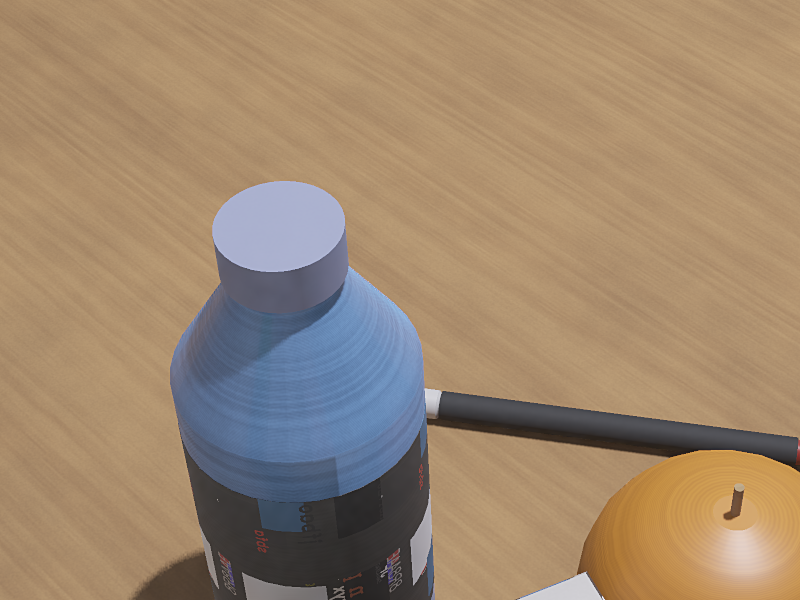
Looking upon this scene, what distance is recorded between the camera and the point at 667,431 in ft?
1.71

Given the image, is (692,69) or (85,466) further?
(692,69)

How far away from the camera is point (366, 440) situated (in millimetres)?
396

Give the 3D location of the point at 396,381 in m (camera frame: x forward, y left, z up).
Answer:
(0.402, 0.001, -0.019)

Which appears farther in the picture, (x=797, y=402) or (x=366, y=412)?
(x=797, y=402)

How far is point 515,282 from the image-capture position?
1.903 feet

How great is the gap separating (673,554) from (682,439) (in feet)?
0.34

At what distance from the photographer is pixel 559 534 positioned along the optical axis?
505 millimetres

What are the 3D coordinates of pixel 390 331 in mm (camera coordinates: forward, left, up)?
(404, 2, -7)

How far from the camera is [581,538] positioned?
504 mm

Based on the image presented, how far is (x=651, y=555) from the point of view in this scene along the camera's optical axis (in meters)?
0.42

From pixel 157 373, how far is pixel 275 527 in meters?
0.16

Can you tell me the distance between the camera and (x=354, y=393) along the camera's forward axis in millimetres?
393

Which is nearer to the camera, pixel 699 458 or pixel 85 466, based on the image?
pixel 699 458

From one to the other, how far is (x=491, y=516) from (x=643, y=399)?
67 millimetres

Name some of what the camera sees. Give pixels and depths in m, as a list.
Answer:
- bottle (303, 413): 0.390 m

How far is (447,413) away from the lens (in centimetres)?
53.2

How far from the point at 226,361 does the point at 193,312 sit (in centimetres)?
18.7
